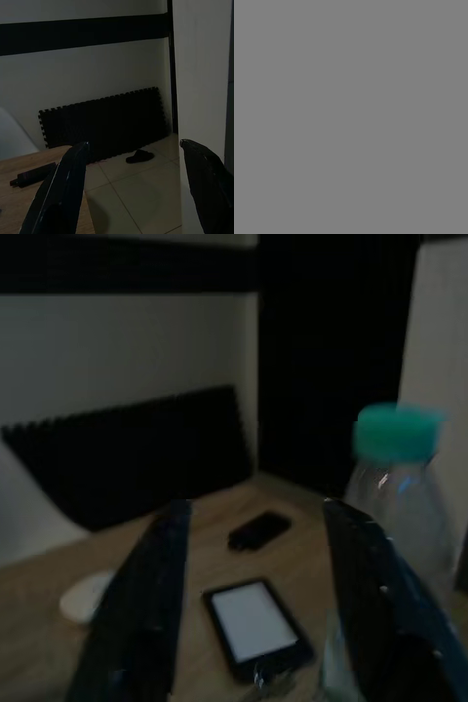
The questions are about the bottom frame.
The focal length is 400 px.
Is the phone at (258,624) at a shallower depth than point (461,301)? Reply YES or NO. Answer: YES
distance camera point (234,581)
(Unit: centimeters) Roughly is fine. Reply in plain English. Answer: It's 41 cm away.
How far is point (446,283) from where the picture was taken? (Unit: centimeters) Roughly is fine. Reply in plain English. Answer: Roughly 60 cm from the viewpoint.
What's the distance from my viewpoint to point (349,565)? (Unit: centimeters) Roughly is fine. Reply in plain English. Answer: It's roughly 9 cm from the lens.
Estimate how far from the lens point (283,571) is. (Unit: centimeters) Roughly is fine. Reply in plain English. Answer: It's about 43 cm away.
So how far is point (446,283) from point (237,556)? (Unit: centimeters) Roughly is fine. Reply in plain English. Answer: Straight line: 52 cm.
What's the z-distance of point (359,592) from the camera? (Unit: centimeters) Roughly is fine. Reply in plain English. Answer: Maybe 8 cm.
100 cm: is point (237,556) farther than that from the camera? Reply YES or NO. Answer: NO
